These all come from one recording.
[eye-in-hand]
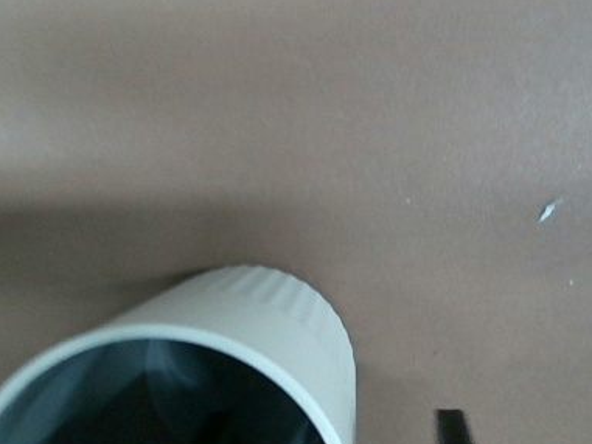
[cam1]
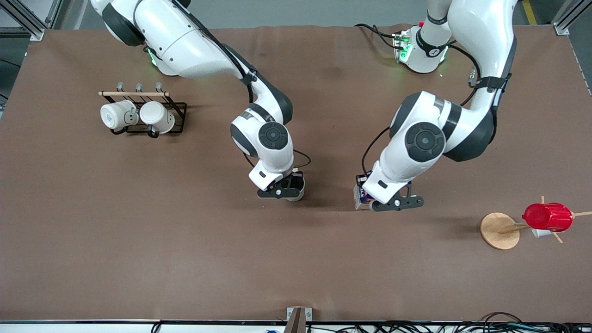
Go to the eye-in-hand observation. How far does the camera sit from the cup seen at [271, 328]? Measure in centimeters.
15.0
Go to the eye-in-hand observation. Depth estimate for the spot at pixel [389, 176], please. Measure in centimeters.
20.4
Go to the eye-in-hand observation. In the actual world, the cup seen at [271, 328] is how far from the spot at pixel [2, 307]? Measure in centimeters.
12.1
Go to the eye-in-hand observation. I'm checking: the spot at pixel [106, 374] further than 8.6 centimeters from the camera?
yes
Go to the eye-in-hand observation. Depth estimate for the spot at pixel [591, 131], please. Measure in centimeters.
19.4
